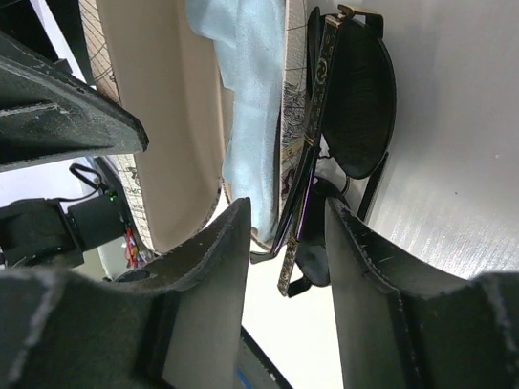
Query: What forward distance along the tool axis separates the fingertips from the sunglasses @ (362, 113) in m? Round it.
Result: 0.02m
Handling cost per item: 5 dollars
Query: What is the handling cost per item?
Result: The handling cost is 5 dollars per item.
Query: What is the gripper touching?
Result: A pair of sunglasses.
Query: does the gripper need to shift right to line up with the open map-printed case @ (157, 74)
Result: No
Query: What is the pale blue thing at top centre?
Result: It is a piece of soft cloth.
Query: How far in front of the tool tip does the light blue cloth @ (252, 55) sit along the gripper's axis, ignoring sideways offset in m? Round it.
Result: 0.04m
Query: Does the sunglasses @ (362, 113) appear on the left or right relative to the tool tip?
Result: Right
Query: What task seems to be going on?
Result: The gripper seems to be handling eyewear beside its open case, perhaps to put it in or take it out.
